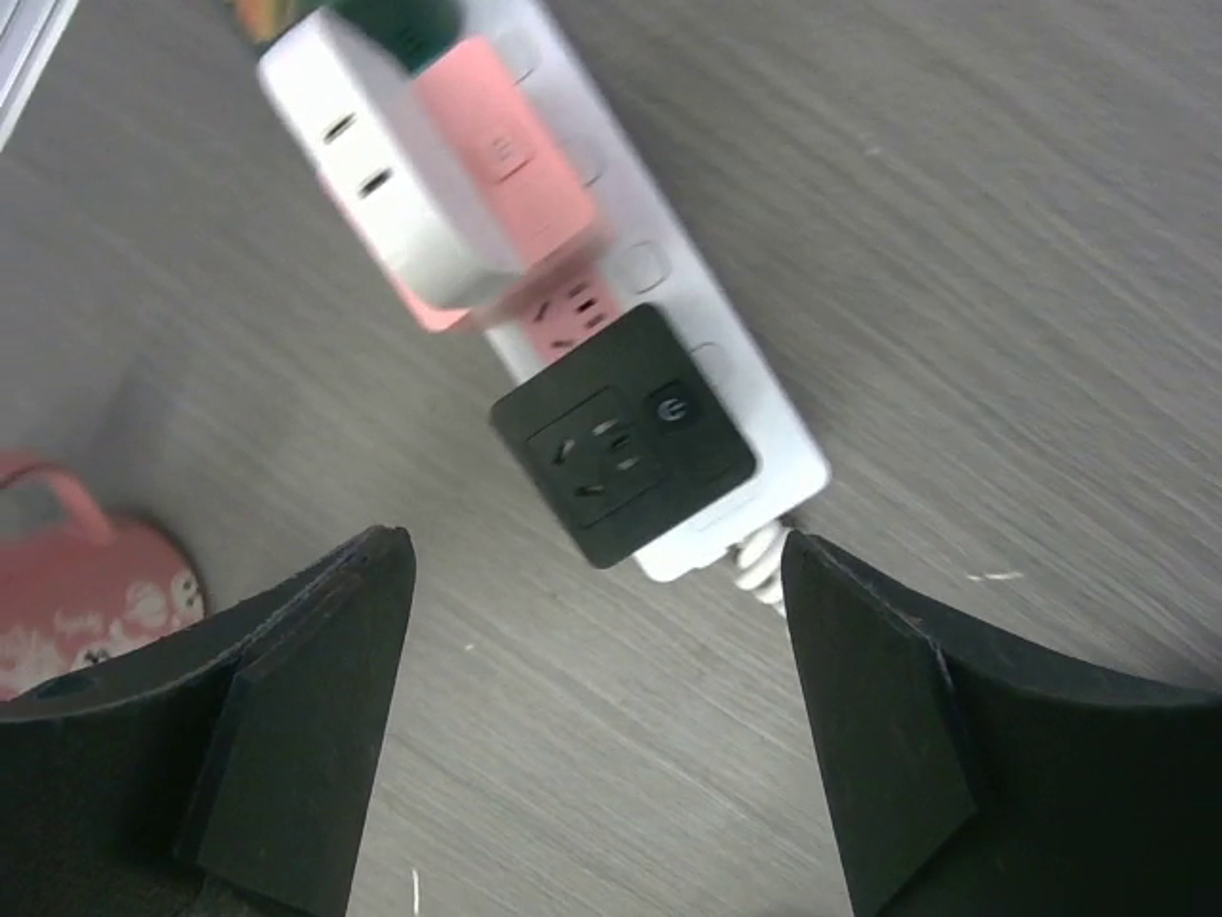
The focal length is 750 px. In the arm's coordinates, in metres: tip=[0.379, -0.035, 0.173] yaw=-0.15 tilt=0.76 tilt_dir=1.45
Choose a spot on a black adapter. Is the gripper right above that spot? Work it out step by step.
Black adapter: pixel (621, 434)
Spot straight below the gripper: (605, 497)
Gap right in the image ≈ 0.004 m
Gap up in the image ≈ 0.018 m
Image right, in the arm's axes = (cos(yaw), sin(yaw)) = (cos(-0.15), sin(-0.15)) = (0.989, -0.149)
Image up, in the arm's axes = (-sin(yaw), cos(yaw)) = (0.149, 0.989)
Move = gap right × image right + gap up × image up = 0.004 × (0.989, -0.149) + 0.018 × (0.149, 0.989) = (0.007, 0.017) m
Goal = tip + move = (0.379, -0.035) + (0.007, 0.017) = (0.386, -0.018) m
Distance to move = √(0.007² + 0.017²) = 0.018 m
Lined up (within 0.02 m)? 0.018 < 0.02, so yes
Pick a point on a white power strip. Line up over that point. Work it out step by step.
White power strip: pixel (655, 266)
Spot straight below the gripper: (605, 497)
Gap right in the image ≈ 0.015 m
Gap up in the image ≈ 0.073 m
Image right, in the arm's axes = (cos(yaw), sin(yaw)) = (cos(-0.15), sin(-0.15)) = (0.989, -0.149)
Image up, in the arm's axes = (-sin(yaw), cos(yaw)) = (0.149, 0.989)
Move = gap right × image right + gap up × image up = 0.015 × (0.989, -0.149) + 0.073 × (0.149, 0.989) = (0.026, 0.070) m
Goal = tip + move = (0.379, -0.035) + (0.026, 0.070) = (0.405, 0.035) m
Distance to move = √(0.026² + 0.070²) = 0.075 m
Lined up before the move (within 0.02 m)? 0.075 ≥ 0.02, so no
